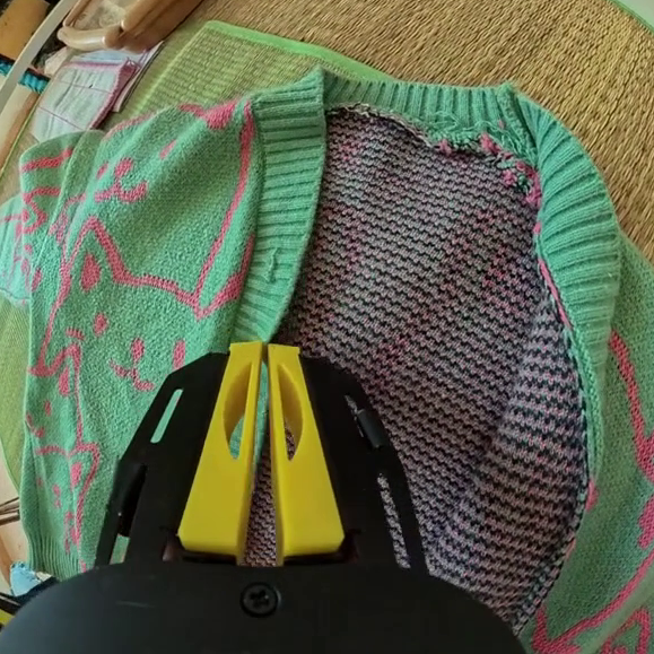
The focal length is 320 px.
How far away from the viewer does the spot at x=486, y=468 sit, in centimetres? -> 14.2 cm
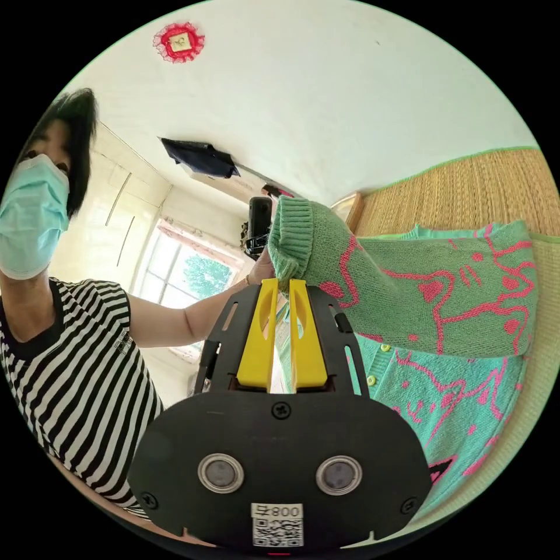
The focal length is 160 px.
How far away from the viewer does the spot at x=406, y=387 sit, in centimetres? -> 26.0 cm
